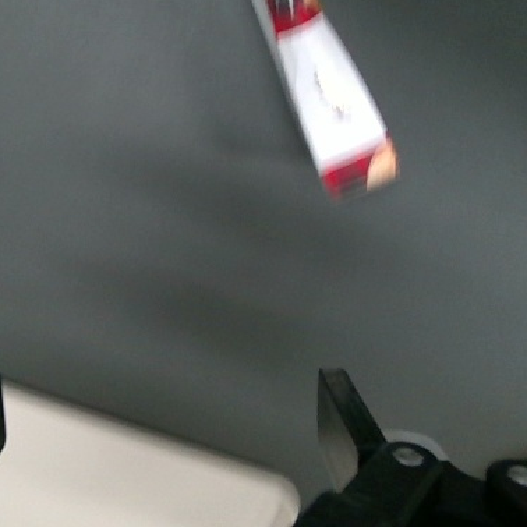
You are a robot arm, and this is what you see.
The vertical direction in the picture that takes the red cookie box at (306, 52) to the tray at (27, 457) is down.
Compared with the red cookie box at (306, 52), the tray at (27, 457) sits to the left in the photo.
